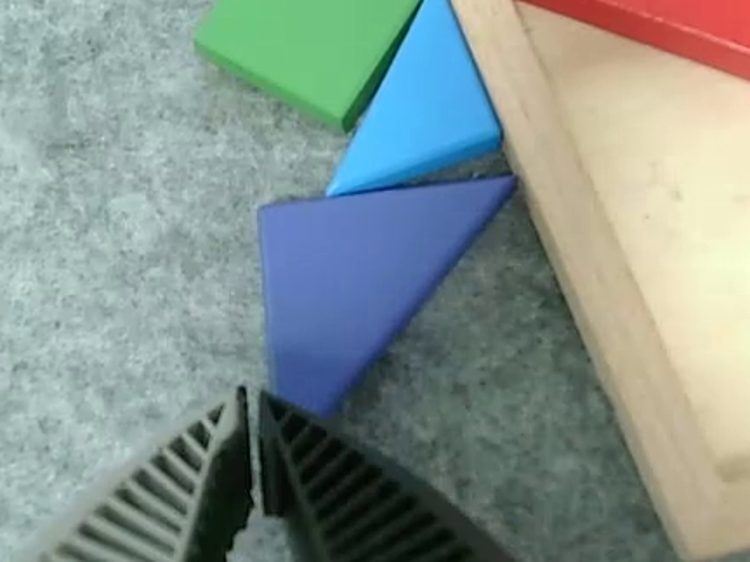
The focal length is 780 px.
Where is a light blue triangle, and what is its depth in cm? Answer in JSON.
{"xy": [431, 120], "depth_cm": 14.3}
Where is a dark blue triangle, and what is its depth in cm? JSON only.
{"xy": [353, 264], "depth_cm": 13.9}
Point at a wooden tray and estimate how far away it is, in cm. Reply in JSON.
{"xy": [712, 209], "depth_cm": 13.9}
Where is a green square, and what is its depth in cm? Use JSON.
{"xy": [308, 25], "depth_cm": 15.0}
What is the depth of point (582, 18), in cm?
14.9
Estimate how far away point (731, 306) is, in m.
0.135
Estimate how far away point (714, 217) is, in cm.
13.9
